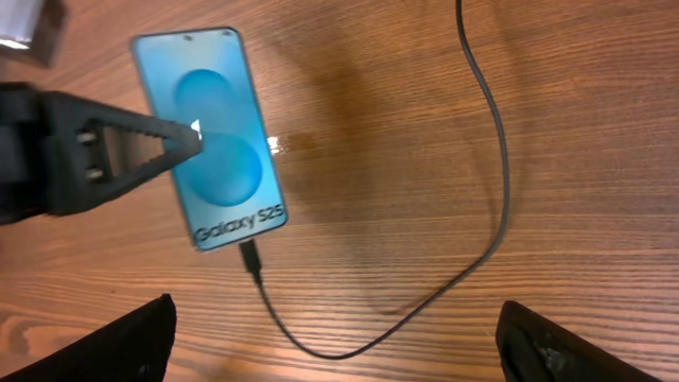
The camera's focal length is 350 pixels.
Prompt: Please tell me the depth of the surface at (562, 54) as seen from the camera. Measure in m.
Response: 0.252 m

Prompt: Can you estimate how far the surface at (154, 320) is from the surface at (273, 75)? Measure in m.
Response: 0.295 m

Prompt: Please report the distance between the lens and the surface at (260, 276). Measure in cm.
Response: 38.2 cm

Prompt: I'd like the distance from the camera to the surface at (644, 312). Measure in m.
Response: 0.257 m

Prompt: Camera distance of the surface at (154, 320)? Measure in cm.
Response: 8.4 cm

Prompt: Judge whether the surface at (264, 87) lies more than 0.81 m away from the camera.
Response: nope

